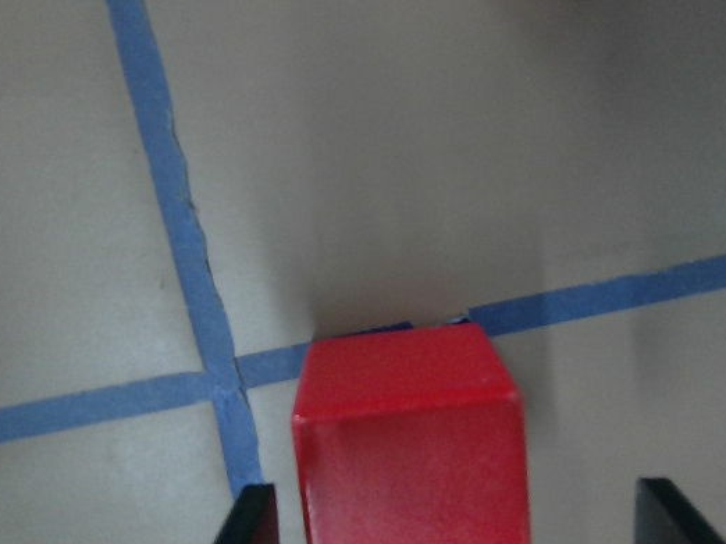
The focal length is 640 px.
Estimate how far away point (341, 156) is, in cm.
17.2
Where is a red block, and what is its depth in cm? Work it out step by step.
Location: (409, 433)
Endpoints: (299, 477), (524, 454)
Size in pixels = sqrt((524 - 299)**2 + (477 - 454)**2) = 226 px
Real size ~ 4.8 cm
Depth = focal length * real size / size in pixels = 640 * 4.8 / 226 = 13.6 cm
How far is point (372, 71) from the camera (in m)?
0.168
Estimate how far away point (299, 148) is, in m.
0.171
